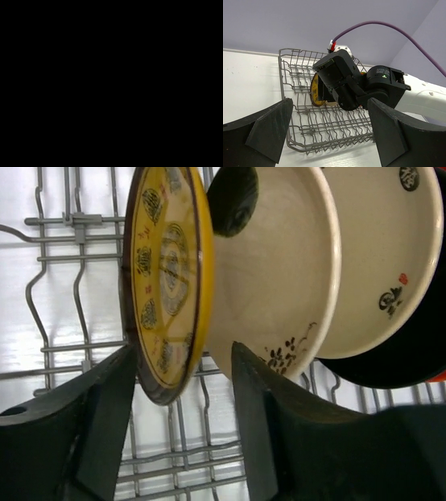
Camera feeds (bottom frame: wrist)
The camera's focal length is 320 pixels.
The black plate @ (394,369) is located 5.4 inches from the end effector's fingertips.
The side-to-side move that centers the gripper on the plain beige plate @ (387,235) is 4.5 inches right.
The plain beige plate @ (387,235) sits 7.0 inches from the camera.
